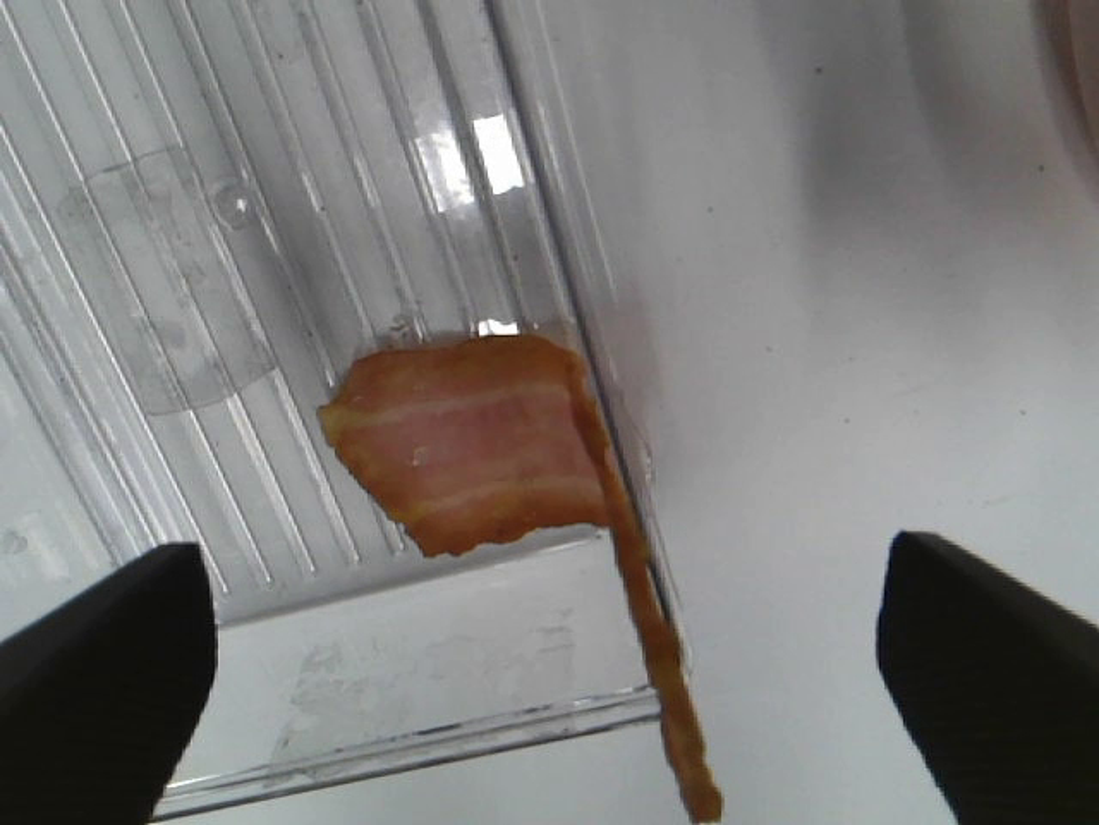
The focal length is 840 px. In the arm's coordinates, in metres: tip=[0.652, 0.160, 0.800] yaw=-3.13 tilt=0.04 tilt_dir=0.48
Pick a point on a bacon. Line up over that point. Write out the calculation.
Bacon: at (474, 447)
Where the gripper would land: (551, 415)
Gap right in the picture ≈ -0.016 m
Gap up in the picture ≈ -0.008 m
Picture right, in the arm's axes = (cos(yaw), sin(yaw)) = (cos(-3.13), sin(-3.13)) = (-1.000, -0.012)
Picture up, in the arm's axes = (-sin(yaw), cos(yaw)) = (0.012, -1.000)
Move = gap right * picture right + gap up * picture up = -0.016 * (-1.000, -0.012) + (-0.008) * (0.012, -1.000) = (0.016, 0.008) m
Target = tip + move = (0.652, 0.160) + (0.016, 0.008) = (0.668, 0.168) m
Length of the move = sqrt(0.016^2 + 0.008^2) = 0.018 m
Lined up before the move (within 0.02 m)? 0.018 < 0.02, so yes
